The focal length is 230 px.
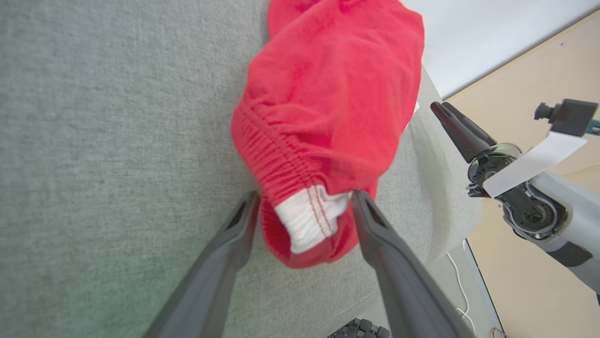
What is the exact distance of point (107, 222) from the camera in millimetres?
84

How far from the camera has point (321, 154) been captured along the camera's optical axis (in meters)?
0.094

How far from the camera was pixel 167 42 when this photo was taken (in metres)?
0.116

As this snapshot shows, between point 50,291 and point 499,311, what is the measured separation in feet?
5.842

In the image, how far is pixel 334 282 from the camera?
0.154m

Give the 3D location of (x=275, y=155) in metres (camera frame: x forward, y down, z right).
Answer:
(0.092, -0.010, -0.010)

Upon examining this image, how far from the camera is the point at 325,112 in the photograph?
10.3 cm

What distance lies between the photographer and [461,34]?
85.9 centimetres

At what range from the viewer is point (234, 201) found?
0.118 m

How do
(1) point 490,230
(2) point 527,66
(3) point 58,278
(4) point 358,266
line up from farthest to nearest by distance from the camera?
(1) point 490,230 → (2) point 527,66 → (4) point 358,266 → (3) point 58,278

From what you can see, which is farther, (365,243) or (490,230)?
(490,230)

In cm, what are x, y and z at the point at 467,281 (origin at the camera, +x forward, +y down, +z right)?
(111.3, 51.0, 83.2)

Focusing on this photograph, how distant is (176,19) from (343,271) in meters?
0.187

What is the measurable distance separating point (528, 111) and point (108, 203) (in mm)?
1524

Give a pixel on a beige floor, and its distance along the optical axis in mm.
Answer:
[539,282], 1073 mm

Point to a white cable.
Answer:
(464, 295)

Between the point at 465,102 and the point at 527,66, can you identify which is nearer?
the point at 527,66

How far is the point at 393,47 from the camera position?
0.487 feet

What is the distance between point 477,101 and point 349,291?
145.1 centimetres
